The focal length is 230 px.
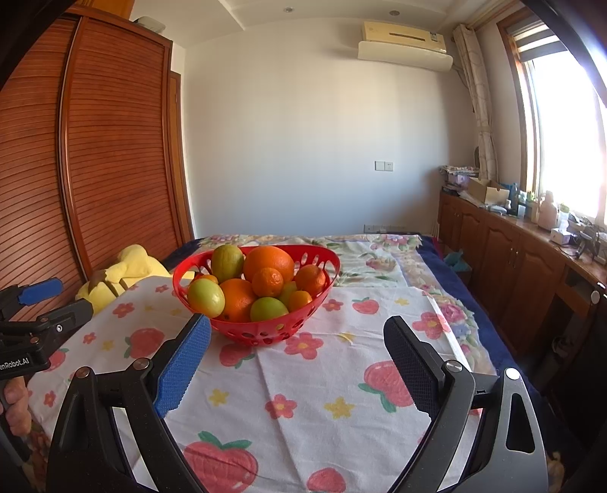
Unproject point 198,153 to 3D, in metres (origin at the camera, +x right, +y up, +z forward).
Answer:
(-0.994, 0.996, 2.080)

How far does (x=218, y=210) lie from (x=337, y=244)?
1454mm

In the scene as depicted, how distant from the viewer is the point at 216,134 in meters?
1.983

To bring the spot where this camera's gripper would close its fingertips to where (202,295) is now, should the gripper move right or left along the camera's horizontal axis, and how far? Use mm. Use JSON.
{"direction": "left", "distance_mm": 118}

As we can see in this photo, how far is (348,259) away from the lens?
47.18 inches

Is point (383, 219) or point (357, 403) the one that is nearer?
point (357, 403)

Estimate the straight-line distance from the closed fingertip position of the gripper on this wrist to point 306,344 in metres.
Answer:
0.216

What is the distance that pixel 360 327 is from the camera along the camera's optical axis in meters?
0.346

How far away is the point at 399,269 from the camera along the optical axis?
1062mm

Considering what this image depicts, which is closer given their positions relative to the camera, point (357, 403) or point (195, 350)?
point (195, 350)

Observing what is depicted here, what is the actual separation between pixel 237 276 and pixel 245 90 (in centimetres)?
212.4

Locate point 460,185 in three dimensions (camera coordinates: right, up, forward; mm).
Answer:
(1380, 563, 1567)

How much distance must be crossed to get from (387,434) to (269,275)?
254 mm

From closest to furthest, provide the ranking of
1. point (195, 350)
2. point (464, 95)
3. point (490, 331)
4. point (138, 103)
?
point (195, 350) → point (490, 331) → point (138, 103) → point (464, 95)

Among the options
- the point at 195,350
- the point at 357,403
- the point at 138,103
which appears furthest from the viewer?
the point at 138,103

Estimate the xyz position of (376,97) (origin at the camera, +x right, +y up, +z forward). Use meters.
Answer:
(0.701, 1.363, 1.656)

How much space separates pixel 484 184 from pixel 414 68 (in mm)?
1233

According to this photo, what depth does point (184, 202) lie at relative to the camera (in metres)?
2.191

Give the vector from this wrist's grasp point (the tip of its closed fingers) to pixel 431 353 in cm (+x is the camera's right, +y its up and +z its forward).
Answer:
(5.1, -0.3, -5.5)

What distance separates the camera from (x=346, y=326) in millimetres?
352

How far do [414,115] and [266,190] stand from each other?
157.4 cm

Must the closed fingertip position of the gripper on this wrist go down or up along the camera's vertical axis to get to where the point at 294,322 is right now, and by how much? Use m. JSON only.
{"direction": "down", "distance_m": 0.046}

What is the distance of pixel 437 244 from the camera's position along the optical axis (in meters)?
1.327

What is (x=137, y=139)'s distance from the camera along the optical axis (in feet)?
2.867

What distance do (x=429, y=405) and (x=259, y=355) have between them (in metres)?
0.278

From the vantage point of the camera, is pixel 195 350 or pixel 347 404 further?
pixel 347 404

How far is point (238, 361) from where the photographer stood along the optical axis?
0.955 feet
